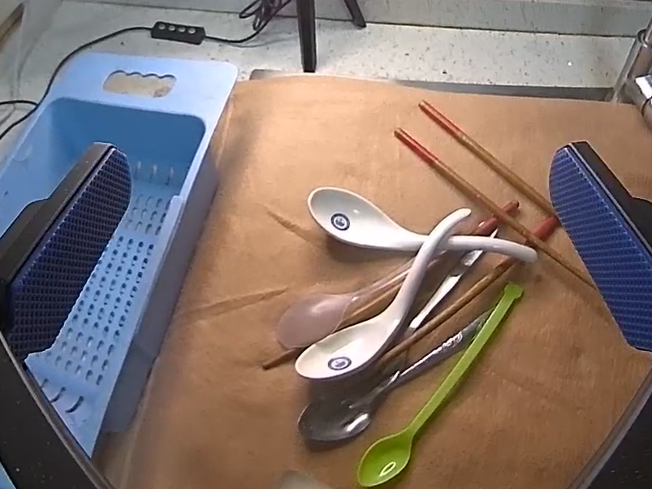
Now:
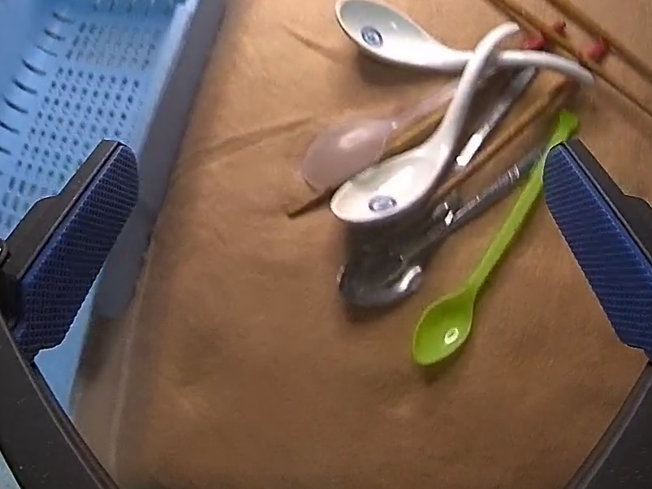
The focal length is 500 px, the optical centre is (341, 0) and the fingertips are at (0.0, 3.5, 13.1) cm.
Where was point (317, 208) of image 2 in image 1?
[286, 362]
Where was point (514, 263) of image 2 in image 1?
[451, 412]
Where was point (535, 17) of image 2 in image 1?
[489, 199]
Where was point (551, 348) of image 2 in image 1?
[480, 480]
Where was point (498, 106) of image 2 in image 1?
[446, 282]
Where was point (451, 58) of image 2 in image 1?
[408, 241]
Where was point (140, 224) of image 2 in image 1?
[141, 363]
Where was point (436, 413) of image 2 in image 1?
out of view
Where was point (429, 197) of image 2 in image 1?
[379, 359]
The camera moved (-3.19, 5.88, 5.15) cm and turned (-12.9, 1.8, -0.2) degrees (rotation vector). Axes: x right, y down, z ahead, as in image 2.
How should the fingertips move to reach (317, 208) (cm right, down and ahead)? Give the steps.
Match in image 1: (286, 362)
Lens distortion: too large to triangulate
Depth ~ 25.0 cm
Right of the camera ~ -1.3 cm
Down from the camera ~ 11.0 cm
Offset = (right, down, depth) - fingertips = (-1.3, 11.0, 25.0) - (0.0, 3.5, 13.1) = (-1.3, 7.5, 11.9) cm
Between the fingers? no
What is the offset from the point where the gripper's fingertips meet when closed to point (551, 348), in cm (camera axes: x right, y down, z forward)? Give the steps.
Match in image 1: (480, 480)
Lens distortion: large, but it mostly cancels out here
Without the rotation = (480, 480) rotated by (12.9, -1.8, 0.2) degrees = (441, 298)
Disparity in x = 441 - 551 = -110 px
Pixels from centre = 441 - 341 = 100 px
Depth = (focal length * move right - pixels from centre * move ahead) / disparity = (500 * (-3.19) - 100 * 5.15) / (-110) = (-1595 - 515) / (-110) = -2110 / (-110) = 19.2 cm
Right of the camera ~ 10.7 cm
Down from the camera ~ 17.6 cm
Offset = (right, down, depth) - fingertips = (10.7, 17.6, 19.2) - (0.0, 3.5, 13.1) = (10.7, 14.1, 6.1) cm
Between the fingers? no
